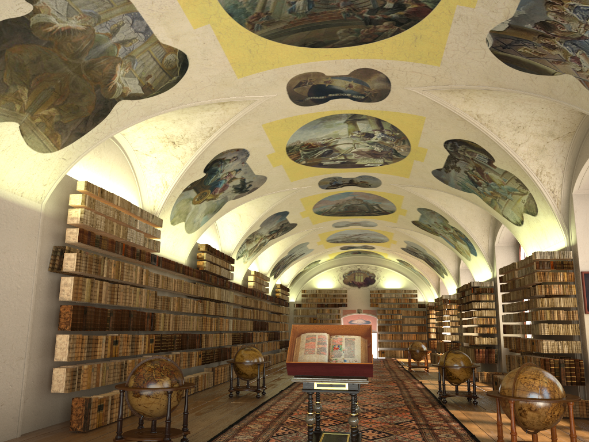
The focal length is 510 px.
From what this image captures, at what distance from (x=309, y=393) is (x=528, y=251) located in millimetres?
10821

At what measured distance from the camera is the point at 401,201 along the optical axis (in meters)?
21.4

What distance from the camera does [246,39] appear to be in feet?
31.9

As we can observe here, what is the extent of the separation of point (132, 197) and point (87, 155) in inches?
91.8

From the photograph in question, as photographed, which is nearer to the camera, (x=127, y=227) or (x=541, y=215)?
(x=127, y=227)

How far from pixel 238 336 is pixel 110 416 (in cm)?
1204

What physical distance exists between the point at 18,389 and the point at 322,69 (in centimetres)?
864

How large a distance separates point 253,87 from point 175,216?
5345 mm

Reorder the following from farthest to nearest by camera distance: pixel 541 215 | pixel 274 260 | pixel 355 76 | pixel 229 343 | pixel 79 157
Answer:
pixel 274 260 → pixel 229 343 → pixel 541 215 → pixel 355 76 → pixel 79 157

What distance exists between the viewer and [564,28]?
789 centimetres

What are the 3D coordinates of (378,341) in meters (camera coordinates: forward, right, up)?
(38.36, 6.30, -8.30)

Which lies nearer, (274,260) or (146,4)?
(146,4)

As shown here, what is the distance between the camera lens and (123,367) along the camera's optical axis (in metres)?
11.6

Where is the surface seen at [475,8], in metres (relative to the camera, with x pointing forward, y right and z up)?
(8.37, 2.98, 3.66)

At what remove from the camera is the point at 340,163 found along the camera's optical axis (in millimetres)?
17416

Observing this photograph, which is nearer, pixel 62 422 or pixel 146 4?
pixel 146 4

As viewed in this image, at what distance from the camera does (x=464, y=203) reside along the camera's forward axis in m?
19.5

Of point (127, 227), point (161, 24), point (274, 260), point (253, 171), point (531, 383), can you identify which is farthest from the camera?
point (274, 260)

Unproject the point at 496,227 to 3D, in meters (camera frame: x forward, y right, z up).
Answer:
(19.88, 7.88, 0.14)

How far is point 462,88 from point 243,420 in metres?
8.42

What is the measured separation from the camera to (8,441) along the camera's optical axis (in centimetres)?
860

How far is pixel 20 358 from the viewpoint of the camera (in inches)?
355

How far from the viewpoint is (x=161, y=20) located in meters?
8.54
